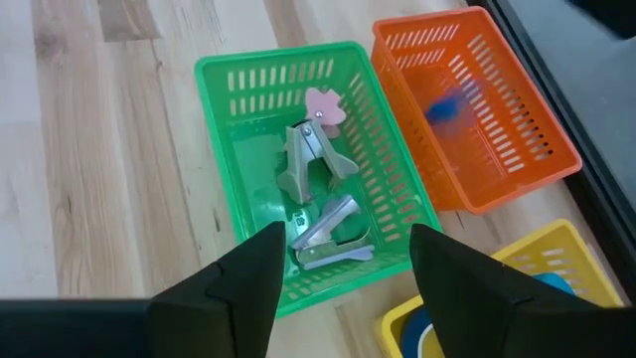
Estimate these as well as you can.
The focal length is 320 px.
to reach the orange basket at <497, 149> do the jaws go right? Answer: yes
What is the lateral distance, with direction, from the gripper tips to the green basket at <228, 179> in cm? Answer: left: 6 centimeters
